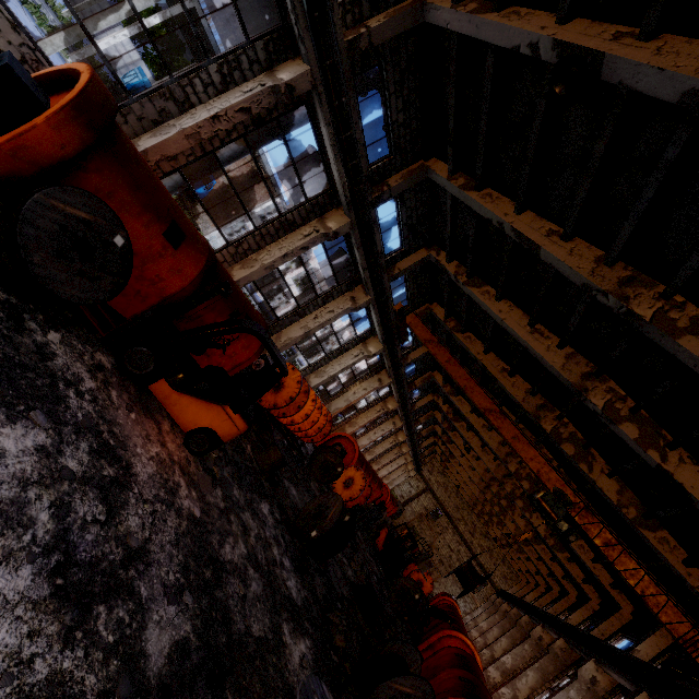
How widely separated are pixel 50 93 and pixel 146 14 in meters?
48.2

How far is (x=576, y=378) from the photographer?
40.4ft

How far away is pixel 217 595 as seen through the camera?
5.04 m

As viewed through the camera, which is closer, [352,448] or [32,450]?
[32,450]

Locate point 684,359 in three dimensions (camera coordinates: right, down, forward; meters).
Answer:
(7.66, 0.24, 8.00)

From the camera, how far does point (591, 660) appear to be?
14992 mm

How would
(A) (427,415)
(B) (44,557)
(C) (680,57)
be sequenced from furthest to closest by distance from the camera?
(A) (427,415) > (C) (680,57) > (B) (44,557)

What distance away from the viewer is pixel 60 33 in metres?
12.5

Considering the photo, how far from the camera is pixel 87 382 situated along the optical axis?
502 centimetres

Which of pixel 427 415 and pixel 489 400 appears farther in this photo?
pixel 427 415

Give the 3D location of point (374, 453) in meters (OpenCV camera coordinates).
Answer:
(2.45, 10.42, 34.91)

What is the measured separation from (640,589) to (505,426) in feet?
21.6

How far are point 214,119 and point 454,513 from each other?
50.3m

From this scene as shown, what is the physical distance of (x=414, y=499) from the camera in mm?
48594

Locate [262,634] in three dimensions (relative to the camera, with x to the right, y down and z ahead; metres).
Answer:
(-1.39, 4.55, 5.59)

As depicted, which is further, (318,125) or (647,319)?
(318,125)

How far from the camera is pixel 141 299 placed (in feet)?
22.8

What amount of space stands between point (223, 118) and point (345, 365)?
1332 cm

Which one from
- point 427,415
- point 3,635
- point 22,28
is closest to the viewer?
point 3,635

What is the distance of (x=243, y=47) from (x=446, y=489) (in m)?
50.7

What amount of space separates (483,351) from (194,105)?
15714 millimetres

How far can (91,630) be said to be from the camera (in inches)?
127

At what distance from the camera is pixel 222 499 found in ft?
22.3
